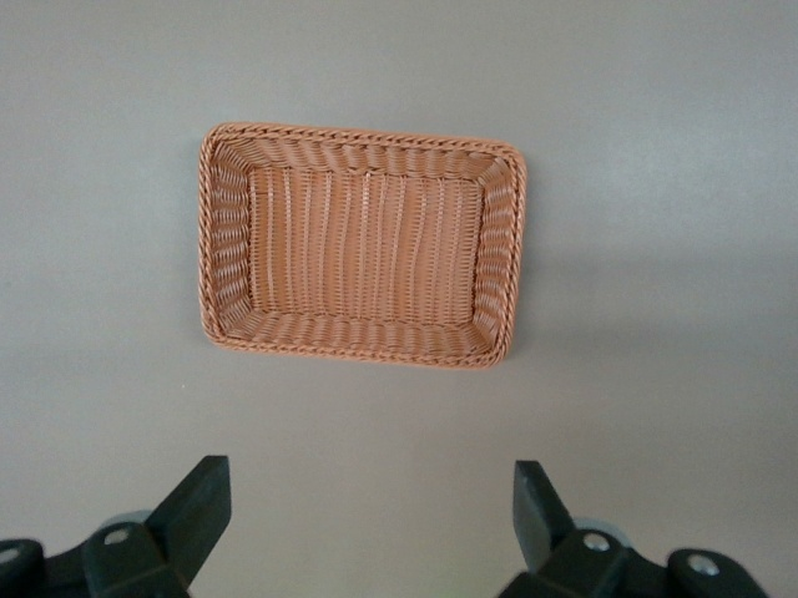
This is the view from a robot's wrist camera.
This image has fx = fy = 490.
- What about the brown wicker basket at (362, 136), within 890 mm of the jaw tips?
- yes
